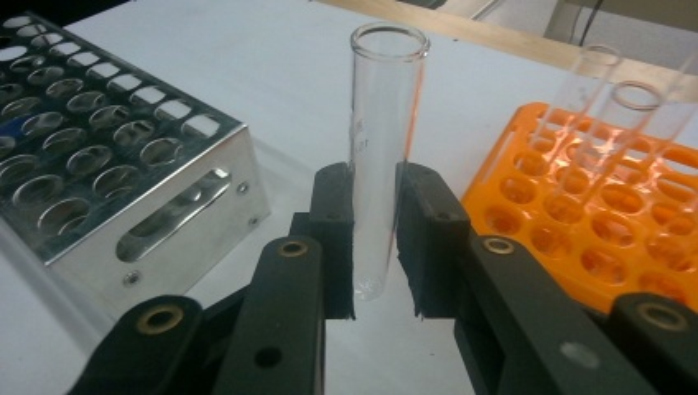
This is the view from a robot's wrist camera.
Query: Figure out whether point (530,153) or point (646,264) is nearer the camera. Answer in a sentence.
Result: Out of point (646,264) and point (530,153), closest to the camera is point (646,264).
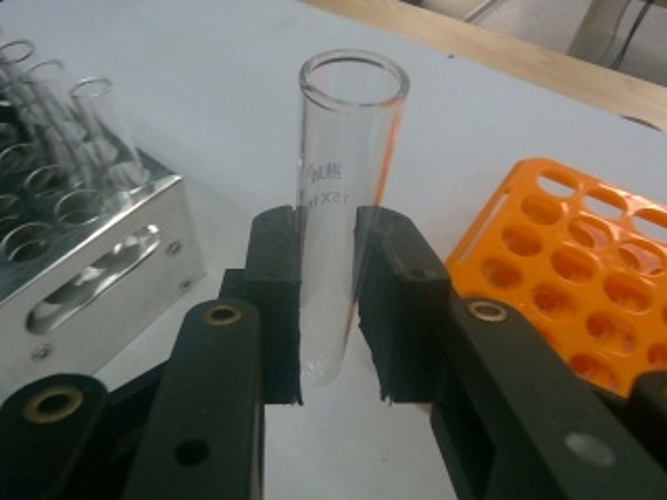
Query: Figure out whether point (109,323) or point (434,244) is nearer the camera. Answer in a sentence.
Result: Out of point (434,244) and point (109,323), closest to the camera is point (109,323).
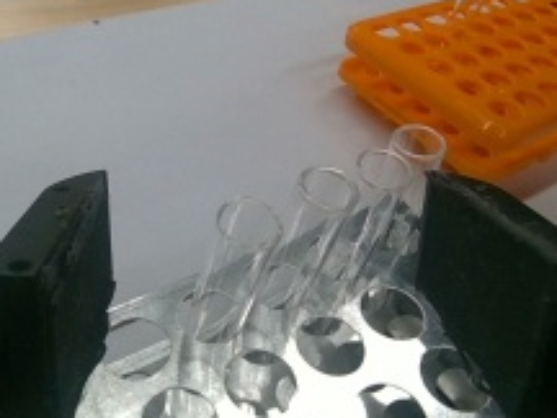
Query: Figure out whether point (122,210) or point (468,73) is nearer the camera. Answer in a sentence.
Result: Out of point (468,73) and point (122,210), closest to the camera is point (122,210).
